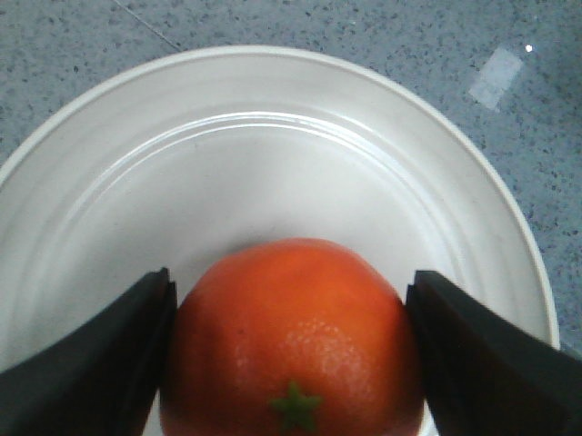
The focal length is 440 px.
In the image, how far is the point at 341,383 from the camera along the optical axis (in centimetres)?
8.9

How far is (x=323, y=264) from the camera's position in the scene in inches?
4.24

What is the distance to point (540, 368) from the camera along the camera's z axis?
0.231 feet

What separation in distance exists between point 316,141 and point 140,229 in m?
0.079

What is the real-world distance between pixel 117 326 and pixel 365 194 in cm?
12.6

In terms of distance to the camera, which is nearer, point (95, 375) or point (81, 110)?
point (95, 375)

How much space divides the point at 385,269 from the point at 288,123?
0.073m

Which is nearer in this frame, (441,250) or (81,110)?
(81,110)

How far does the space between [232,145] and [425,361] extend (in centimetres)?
11.4

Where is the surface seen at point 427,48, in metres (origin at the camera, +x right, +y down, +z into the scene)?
(0.066, -0.072, 0.217)

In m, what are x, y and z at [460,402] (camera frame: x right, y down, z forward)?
(0.033, 0.040, 0.088)

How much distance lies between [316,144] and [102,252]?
0.308ft

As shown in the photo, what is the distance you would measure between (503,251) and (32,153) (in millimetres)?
172

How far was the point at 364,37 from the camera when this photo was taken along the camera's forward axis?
0.212 meters

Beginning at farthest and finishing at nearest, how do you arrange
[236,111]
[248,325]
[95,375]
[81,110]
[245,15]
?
[245,15] → [236,111] → [81,110] → [248,325] → [95,375]

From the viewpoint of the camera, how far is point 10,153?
0.168 metres

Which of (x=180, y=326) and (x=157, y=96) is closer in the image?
(x=180, y=326)

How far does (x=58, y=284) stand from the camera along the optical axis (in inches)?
6.18

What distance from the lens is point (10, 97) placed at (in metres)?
0.174

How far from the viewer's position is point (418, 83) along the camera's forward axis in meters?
0.211

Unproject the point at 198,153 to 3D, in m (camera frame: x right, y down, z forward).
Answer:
(-0.038, -0.018, 0.180)

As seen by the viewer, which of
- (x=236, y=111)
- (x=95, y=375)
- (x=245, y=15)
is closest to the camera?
(x=95, y=375)

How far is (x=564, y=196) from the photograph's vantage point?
0.207m
